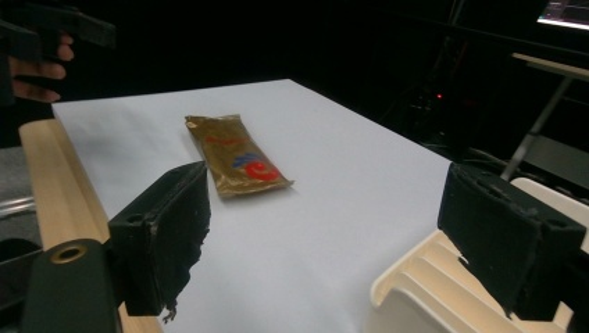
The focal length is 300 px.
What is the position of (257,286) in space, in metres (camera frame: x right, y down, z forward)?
(-0.031, 0.104, 0.263)

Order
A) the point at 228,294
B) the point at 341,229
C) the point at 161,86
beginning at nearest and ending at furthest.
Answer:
the point at 228,294
the point at 341,229
the point at 161,86

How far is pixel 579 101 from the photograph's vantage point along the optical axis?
1.350 meters

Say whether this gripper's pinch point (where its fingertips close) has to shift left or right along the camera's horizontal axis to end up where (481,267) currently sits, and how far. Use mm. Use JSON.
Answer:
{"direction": "right", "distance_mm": 39}

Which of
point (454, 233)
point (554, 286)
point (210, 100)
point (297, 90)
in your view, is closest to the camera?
point (554, 286)

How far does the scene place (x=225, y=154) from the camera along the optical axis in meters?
0.386

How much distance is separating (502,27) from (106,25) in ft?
5.886

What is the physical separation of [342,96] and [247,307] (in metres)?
1.623

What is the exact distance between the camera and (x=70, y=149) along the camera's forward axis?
0.422m

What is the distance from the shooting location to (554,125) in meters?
1.414

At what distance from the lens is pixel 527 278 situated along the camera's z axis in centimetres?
6.2

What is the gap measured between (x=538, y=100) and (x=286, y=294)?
6.319ft

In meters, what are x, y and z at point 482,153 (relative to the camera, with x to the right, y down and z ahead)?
(1.195, -0.089, 1.890)

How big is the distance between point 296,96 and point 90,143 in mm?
407

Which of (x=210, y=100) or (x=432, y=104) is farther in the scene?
(x=432, y=104)

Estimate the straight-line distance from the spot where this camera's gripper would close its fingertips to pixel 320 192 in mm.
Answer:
280

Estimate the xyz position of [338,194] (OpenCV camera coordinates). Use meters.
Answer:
(0.058, 0.036, 0.392)

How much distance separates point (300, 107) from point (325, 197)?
0.958 feet

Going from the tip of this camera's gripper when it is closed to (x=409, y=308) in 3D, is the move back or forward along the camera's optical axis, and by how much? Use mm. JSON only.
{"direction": "forward", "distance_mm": 61}

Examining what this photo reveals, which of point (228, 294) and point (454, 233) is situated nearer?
point (454, 233)

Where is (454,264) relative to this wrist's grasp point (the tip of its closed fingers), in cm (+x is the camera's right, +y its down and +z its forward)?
(11.9, 6.8, 12.4)

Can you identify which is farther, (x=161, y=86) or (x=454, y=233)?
(x=161, y=86)

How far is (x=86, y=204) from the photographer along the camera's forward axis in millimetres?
339

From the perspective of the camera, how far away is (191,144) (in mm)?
442

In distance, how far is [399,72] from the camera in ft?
4.968

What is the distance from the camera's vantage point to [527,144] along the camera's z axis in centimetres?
143.1

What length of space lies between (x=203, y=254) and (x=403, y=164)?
0.341 metres
